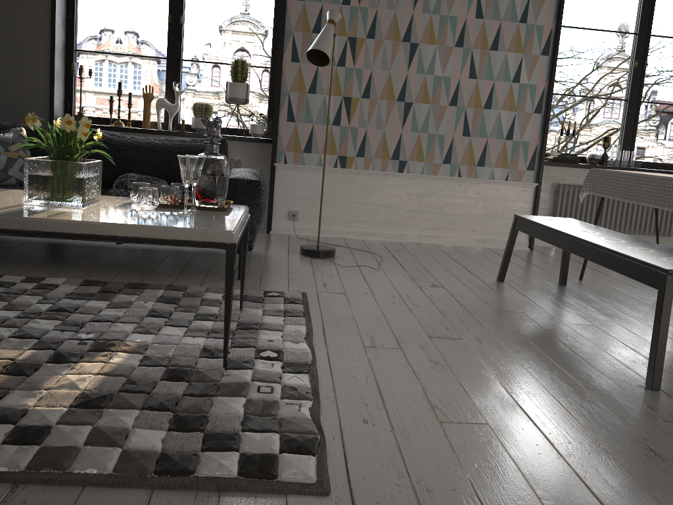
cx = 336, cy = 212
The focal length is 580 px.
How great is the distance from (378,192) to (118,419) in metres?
3.59

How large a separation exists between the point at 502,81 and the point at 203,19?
32272mm

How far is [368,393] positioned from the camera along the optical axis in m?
1.98

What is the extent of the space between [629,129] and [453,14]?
1.97 metres

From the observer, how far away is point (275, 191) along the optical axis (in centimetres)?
492

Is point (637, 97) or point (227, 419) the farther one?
point (637, 97)

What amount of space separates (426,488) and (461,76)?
4.00 m

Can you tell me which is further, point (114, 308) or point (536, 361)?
point (114, 308)

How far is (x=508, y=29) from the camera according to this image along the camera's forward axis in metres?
4.90

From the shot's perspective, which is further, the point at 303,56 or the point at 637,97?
the point at 637,97

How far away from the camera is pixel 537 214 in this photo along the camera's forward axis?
201 inches

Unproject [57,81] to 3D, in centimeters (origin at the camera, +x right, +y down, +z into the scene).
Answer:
(-225, -106, 469)

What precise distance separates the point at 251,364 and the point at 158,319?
0.63 m

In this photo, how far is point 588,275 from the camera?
4.24m

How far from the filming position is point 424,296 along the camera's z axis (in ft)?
10.9

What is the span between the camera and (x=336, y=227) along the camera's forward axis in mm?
5002

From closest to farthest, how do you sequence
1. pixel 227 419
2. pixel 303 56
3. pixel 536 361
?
pixel 227 419 → pixel 536 361 → pixel 303 56

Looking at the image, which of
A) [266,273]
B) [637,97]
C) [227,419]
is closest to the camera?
[227,419]

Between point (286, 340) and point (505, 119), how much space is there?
3.38 m

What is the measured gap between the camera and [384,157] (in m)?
4.96

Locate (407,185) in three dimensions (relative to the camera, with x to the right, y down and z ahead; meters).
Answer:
(0.61, -0.23, 5.00)

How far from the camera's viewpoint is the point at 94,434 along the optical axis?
1.53m

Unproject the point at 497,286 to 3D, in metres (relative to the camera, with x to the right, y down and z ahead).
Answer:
(1.02, 0.47, 3.69)
